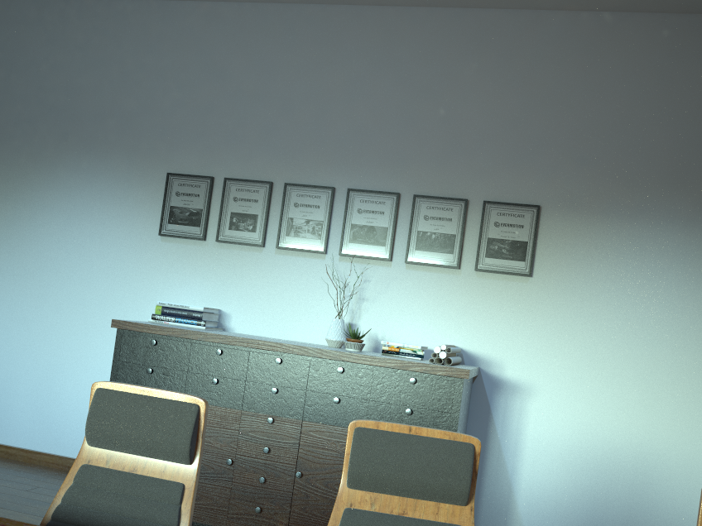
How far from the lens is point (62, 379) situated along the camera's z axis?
5711 millimetres

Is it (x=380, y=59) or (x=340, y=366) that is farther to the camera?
(x=380, y=59)

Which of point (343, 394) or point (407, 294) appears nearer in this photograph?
point (343, 394)

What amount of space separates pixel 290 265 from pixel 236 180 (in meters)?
0.77

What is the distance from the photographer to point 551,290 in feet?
16.1

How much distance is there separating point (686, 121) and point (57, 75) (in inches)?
186

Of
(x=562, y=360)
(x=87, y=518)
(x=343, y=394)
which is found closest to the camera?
(x=87, y=518)

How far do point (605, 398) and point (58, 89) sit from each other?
4778 millimetres

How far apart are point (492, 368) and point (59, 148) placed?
380cm

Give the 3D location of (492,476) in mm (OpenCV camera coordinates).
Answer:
(956, 1439, 4842)

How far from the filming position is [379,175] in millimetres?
5276

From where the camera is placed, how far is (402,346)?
15.7 feet

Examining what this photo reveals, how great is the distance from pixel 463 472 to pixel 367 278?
3176 mm

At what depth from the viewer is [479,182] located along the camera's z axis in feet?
16.7

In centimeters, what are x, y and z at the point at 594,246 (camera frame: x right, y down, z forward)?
(162, -11, 486)

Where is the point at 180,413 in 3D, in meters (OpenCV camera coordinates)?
(-0.51, 0.45, 2.19)

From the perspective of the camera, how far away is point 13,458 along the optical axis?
18.7ft

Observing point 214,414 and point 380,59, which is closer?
point 214,414

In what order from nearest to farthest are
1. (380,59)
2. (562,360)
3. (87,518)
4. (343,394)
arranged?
(87,518) → (343,394) → (562,360) → (380,59)

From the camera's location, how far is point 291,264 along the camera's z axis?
5362mm

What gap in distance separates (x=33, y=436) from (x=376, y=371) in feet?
10.0

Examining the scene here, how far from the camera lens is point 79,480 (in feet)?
7.23

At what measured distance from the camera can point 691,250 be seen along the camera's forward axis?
15.5ft
